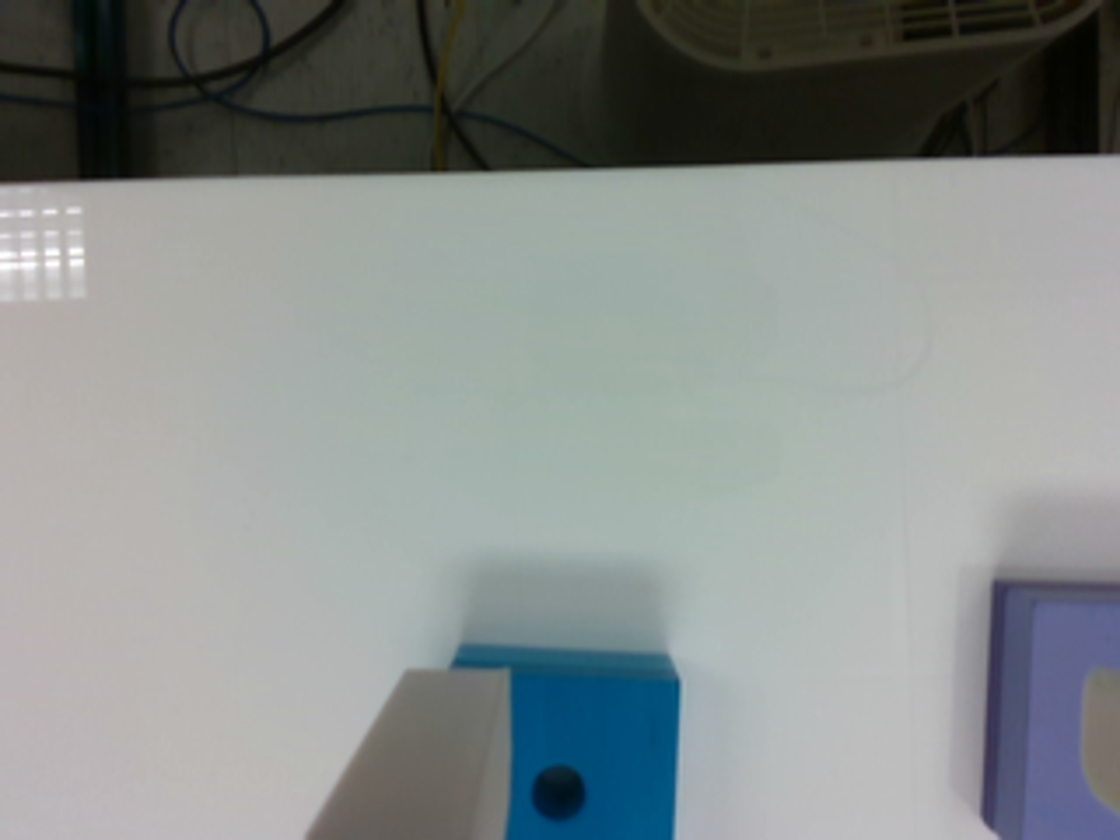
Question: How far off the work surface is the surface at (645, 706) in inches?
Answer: 1.1

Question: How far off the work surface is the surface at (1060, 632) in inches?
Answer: 1.0

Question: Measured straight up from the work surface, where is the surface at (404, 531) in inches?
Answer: 0.0

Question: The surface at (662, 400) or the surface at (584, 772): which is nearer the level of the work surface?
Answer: surface at (662, 400)

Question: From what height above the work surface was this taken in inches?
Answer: 13.2

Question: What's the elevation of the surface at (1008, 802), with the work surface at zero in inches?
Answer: 0.6

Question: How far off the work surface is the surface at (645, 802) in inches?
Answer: 1.1

